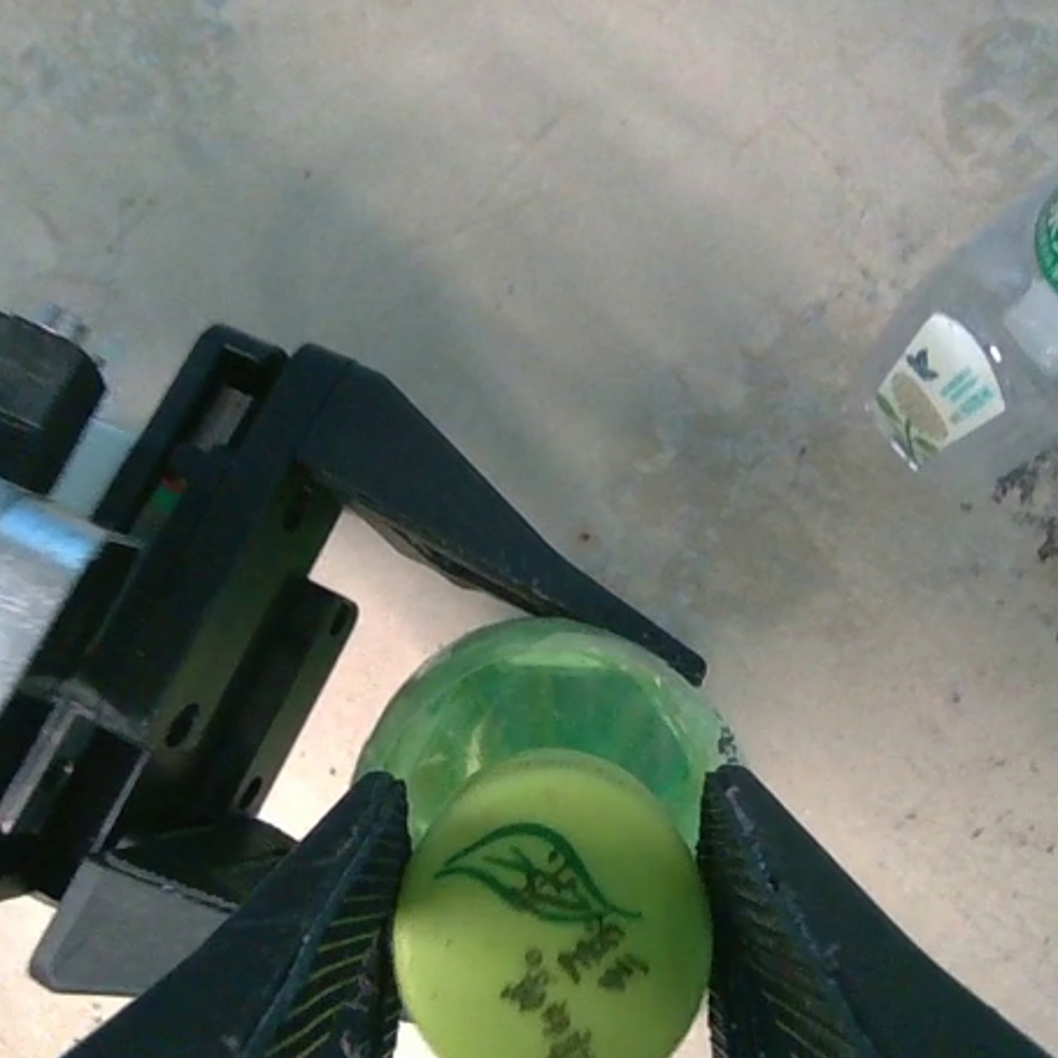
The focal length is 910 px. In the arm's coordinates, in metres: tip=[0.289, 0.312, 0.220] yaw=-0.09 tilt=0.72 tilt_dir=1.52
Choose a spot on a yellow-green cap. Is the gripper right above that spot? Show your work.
Yellow-green cap: pixel (547, 894)
Spot straight below the gripper: (556, 816)
Offset right in the image ≈ -0.001 m
Offset up in the image ≈ -0.006 m
Image right, in the arm's axes = (cos(yaw), sin(yaw)) = (cos(-0.09), sin(-0.09)) = (0.996, -0.090)
Image up, in the arm's axes = (-sin(yaw), cos(yaw)) = (0.090, 0.996)
Move = offset right · image right + offset up · image up = -0.001 · (0.996, -0.090) + (-0.006) · (0.090, 0.996) = (-0.002, -0.006) m
Goal = tip + move = (0.289, 0.312) + (-0.002, -0.006) = (0.287, 0.306) m
Length of the move = √((-0.002)² + (-0.006)²) = 0.006 m
Lined up (within 0.02 m)? 0.006 < 0.02, so yes
